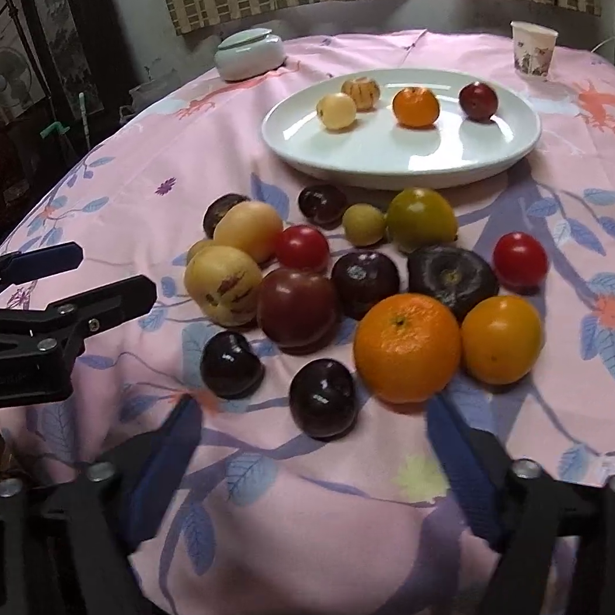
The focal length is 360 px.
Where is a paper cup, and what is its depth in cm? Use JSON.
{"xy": [534, 49], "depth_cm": 33.6}
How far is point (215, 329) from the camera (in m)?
0.198
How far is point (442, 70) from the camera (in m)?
0.332
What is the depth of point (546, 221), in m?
0.201
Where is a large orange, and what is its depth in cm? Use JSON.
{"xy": [406, 347], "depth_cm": 13.2}
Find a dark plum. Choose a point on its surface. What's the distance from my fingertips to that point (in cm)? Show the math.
Where the fingertips would meet: at (318, 403), depth ≈ 12.9 cm
Dark plum: at (323, 399), depth ≈ 13.7 cm
Ahead = object depth − fingertip depth = 13.7 − 12.9 = 0.8 cm
Right of the fingertips ≈ 0.2 cm
Down from the fingertips ≈ 0.1 cm
Distance = √(ahead² + right² + down²) = √(0.8² + 0.2² + 0.1²) = 0.8 cm
